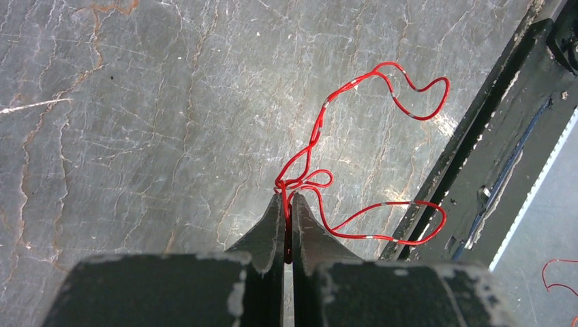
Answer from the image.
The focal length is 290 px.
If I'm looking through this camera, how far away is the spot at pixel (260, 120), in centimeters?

23.9 centimeters

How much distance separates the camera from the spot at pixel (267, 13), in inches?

9.1 inches

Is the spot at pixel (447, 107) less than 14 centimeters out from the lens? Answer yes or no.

no

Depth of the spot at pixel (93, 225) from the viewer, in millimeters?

206 millimeters

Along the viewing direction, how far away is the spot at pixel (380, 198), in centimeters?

28.9 centimeters

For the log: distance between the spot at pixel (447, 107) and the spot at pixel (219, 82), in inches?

9.2 inches

